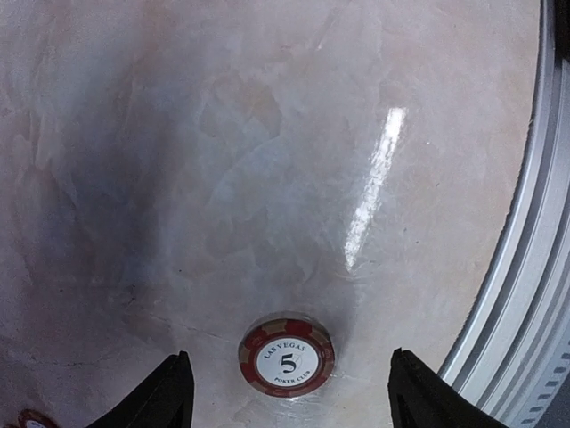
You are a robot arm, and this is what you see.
I'd like the distance from the camera to the spot at pixel (x=272, y=350). Answer in centimeters. A rough figure will do.
About 12 centimeters.
Now find how far the spot at pixel (x=391, y=278) is from the spot at pixel (x=272, y=350). Answer in centimeters. A rough figure will do.
About 6 centimeters.
Find out if the spot at pixel (x=391, y=278) is farther than 6 centimeters from the camera
Yes or no?
Yes.
